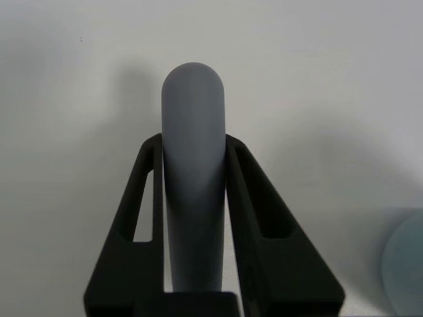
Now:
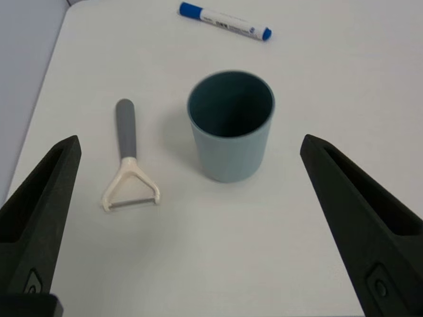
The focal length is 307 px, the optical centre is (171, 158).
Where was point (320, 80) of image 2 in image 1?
out of view
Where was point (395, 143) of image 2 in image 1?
out of view
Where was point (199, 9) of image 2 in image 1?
out of view
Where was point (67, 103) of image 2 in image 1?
[19, 84]
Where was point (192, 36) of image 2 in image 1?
out of view
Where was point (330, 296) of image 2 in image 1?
out of view
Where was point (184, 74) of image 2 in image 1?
[309, 29]
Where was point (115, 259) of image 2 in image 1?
out of view
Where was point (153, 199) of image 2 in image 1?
out of view
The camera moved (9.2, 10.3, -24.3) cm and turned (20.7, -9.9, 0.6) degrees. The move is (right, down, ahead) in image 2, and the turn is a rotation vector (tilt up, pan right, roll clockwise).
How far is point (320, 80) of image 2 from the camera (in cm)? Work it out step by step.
Same point in image 1: out of view, so can't triangulate
Estimated depth ≈ 37.4 cm
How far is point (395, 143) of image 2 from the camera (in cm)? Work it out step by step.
Same point in image 1: out of view, so can't triangulate
Estimated depth ≈ 32.1 cm
